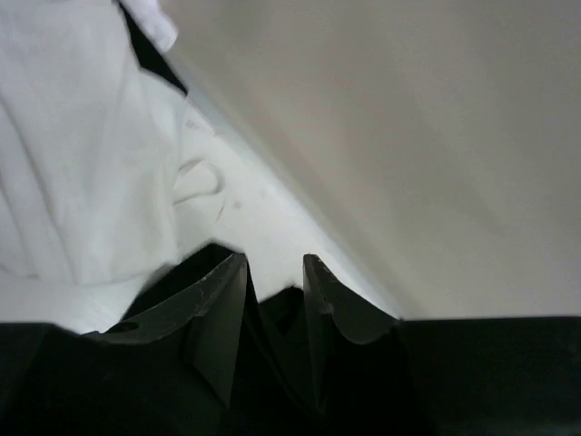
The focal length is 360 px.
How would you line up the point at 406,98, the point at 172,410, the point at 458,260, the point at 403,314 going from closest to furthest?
the point at 172,410
the point at 406,98
the point at 458,260
the point at 403,314

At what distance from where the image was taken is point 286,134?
36.3 centimetres

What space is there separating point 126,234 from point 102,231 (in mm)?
16

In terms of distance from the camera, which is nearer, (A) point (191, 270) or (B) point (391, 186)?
(A) point (191, 270)

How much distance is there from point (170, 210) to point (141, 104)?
73 mm

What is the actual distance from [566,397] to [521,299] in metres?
0.455

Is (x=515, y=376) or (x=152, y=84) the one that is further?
(x=152, y=84)

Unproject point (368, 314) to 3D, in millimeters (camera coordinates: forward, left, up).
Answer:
(81, -19, -21)

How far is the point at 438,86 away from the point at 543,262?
0.720 ft

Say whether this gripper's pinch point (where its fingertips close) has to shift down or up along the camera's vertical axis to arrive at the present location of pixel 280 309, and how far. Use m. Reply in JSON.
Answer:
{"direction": "down", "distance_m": 0.068}

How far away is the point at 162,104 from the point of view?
0.818 ft

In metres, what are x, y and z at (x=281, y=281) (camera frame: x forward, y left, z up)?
(0.365, 0.002, -0.060)

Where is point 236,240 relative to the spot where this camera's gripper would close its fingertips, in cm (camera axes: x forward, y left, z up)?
(18.4, 4.0, 0.1)

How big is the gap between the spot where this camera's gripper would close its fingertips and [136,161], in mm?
127

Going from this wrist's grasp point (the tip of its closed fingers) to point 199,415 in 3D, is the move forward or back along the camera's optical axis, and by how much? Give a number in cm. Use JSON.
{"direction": "back", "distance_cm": 6.5}

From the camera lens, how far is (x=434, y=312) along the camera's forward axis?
49.3 cm

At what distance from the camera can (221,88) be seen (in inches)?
13.90

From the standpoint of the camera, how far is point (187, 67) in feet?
1.112

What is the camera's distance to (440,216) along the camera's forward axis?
1.181 ft

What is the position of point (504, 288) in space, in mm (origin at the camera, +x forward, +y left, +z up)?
(402, -253, -75)

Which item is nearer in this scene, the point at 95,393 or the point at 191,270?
the point at 95,393

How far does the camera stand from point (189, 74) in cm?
34.0

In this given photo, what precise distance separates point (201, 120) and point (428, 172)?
0.717 ft

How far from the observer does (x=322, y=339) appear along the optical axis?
9.4 centimetres

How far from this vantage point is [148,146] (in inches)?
9.13

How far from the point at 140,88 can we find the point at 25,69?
7.3 cm

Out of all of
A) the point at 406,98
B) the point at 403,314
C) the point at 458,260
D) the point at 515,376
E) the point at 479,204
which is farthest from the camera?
the point at 403,314
